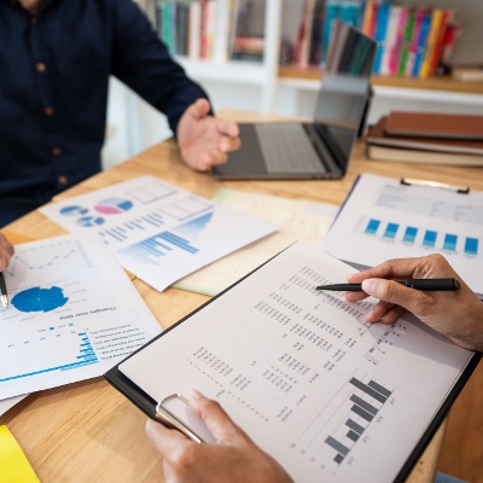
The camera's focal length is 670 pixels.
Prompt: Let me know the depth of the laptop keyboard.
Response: Estimated at 112.2 centimetres.

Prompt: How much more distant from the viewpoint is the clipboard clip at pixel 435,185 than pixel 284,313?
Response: It's 30.3 centimetres deeper.

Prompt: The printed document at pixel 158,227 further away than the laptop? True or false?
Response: false

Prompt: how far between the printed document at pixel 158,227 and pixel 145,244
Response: Around 4.5 centimetres, point to point.

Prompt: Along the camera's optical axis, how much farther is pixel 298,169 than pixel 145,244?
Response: Something like 20.6 centimetres.

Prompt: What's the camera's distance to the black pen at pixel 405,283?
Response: That's 66.5 centimetres.

